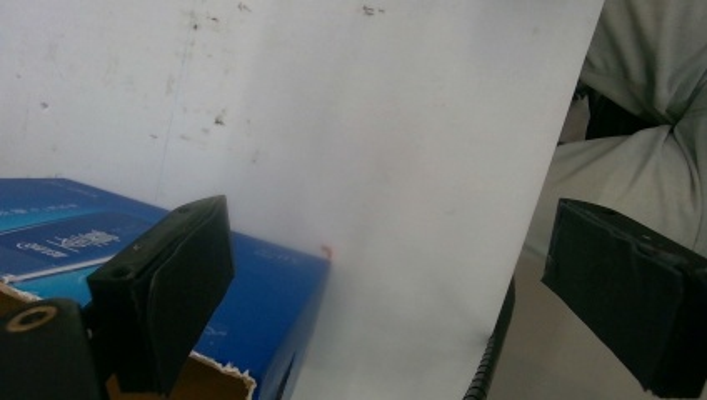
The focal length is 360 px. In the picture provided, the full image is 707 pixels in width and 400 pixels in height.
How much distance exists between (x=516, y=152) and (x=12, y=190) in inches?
13.81

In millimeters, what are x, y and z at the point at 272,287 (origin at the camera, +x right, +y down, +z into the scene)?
(-50, 53, 220)

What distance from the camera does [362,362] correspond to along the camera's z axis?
11.81 inches

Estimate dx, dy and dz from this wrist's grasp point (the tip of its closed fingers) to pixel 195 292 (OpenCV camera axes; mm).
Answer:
(-44, 12, -36)

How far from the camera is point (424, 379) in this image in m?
0.296

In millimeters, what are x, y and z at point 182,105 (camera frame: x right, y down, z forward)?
(-140, -77, 293)

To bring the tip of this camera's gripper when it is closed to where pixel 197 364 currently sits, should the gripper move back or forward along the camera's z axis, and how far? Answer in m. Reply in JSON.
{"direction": "forward", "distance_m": 0.026}

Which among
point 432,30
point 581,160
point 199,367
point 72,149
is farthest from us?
point 581,160

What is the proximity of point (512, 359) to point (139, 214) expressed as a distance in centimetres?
97.0

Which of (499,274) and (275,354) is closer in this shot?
(275,354)

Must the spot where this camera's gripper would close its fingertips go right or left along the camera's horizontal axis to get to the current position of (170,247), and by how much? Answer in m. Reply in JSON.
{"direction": "left", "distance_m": 0.045}

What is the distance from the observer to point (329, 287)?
296 millimetres

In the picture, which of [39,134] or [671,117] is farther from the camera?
[671,117]

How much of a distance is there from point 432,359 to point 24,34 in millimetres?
431

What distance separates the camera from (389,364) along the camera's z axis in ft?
0.977

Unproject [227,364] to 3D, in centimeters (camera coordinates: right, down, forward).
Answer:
(-5.0, 6.5, 14.2)

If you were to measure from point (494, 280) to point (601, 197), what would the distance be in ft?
0.652

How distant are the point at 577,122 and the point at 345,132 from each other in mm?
603

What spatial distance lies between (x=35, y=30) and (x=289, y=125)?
0.228 m

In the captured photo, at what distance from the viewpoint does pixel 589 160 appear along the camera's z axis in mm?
411

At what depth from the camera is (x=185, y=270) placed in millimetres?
73

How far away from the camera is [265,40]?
28.2cm

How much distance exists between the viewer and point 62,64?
0.981 ft

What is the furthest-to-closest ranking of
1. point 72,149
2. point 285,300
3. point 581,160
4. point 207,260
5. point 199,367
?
point 581,160
point 72,149
point 285,300
point 199,367
point 207,260

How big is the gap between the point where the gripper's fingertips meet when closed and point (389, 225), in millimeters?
174

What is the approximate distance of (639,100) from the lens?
0.433 metres
